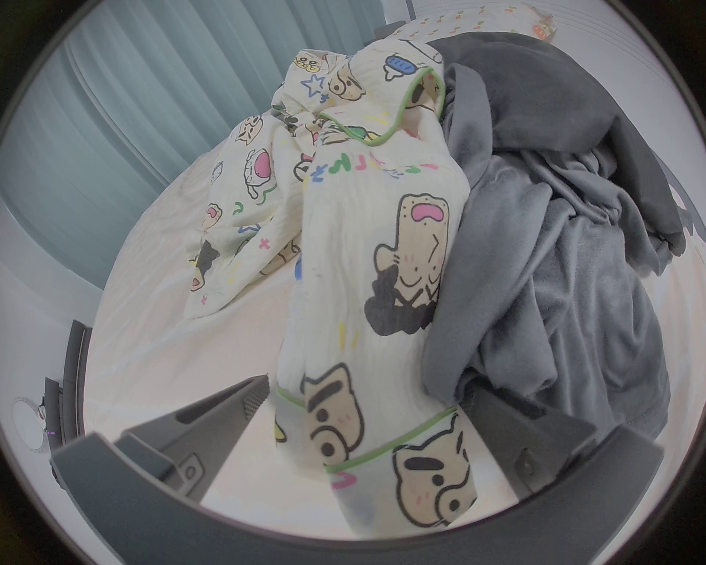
the spot at [231, 230] z distance from camera (centimetres): 13.9
the spot at [266, 333] distance from the spot at [198, 281] (centimetres): 9.5
the spot at [484, 205] range from camera (centimetres): 7.0
deeper of the spot at [246, 375] and the spot at [198, 281]: spot at [198, 281]
the spot at [266, 333] camera range (centimetres): 11.3
